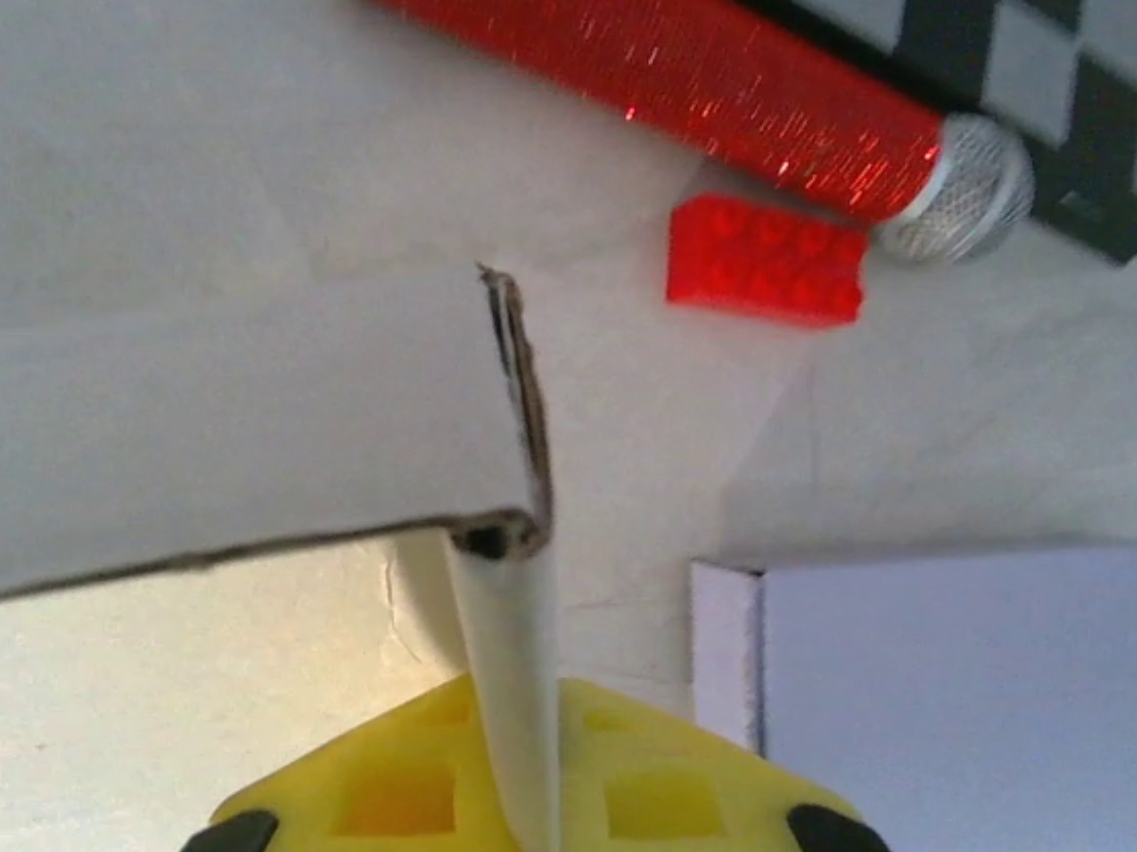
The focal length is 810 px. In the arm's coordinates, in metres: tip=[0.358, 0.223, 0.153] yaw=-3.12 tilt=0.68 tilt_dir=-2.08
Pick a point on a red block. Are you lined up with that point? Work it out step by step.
Red block: pixel (760, 261)
Going straight down, the gripper lands at: (337, 603)
Error right in the picture ≈ 0.123 m
Error up in the picture ≈ 0.101 m
Picture right, in the arm's axes = (cos(yaw), sin(yaw)) = (cos(-3.12), sin(-3.12)) = (-1.000, -0.022)
Picture up, in the arm's axes = (-sin(yaw), cos(yaw)) = (0.022, -1.000)
Move = error right · picture right + error up · picture up = 0.123 · (-1.000, -0.022) + 0.101 · (0.022, -1.000) = (-0.121, -0.104) m
Goal = tip + move = (0.358, 0.223) + (-0.121, -0.104) = (0.237, 0.119) m
Length of the move = √((-0.121)² + (-0.104)²) = 0.160 m
Lined up (within 0.02 m)? 0.160 ≥ 0.02, so no
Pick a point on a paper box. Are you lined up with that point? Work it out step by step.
Paper box: pixel (984, 694)
Going straight down, the gripper lands at: (337, 603)
Error right in the picture ≈ 0.204 m
Error up in the picture ≈ -0.036 m
Picture right, in the arm's axes = (cos(yaw), sin(yaw)) = (cos(-3.12), sin(-3.12)) = (-1.000, -0.022)
Picture up, in the arm's axes = (-sin(yaw), cos(yaw)) = (0.022, -1.000)
Move = error right · picture right + error up · picture up = 0.204 · (-1.000, -0.022) + (-0.036) · (0.022, -1.000) = (-0.205, 0.032) m
Goal = tip + move = (0.358, 0.223) + (-0.205, 0.032) = (0.153, 0.255) m
Length of the move = √((-0.205)² + 0.032²) = 0.207 m
Lined up (within 0.02 m)? 0.207 ≥ 0.02, so no
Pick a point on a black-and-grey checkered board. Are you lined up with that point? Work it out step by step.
Black-and-grey checkered board: pixel (1043, 25)
Going straight down, the gripper lands at: (337, 603)
Error right in the picture ≈ 0.231 m
Error up in the picture ≈ 0.191 m
Picture right, in the arm's axes = (cos(yaw), sin(yaw)) = (cos(-3.12), sin(-3.12)) = (-1.000, -0.022)
Picture up, in the arm's axes = (-sin(yaw), cos(yaw)) = (0.022, -1.000)
Move = error right · picture right + error up · picture up = 0.231 · (-1.000, -0.022) + 0.191 · (0.022, -1.000) = (-0.227, -0.196) m
Goal = tip + move = (0.358, 0.223) + (-0.227, -0.196) = (0.131, 0.027) m
Length of the move = √((-0.227)² + (-0.196)²) = 0.300 m
Lined up (within 0.02 m)? 0.300 ≥ 0.02, so no
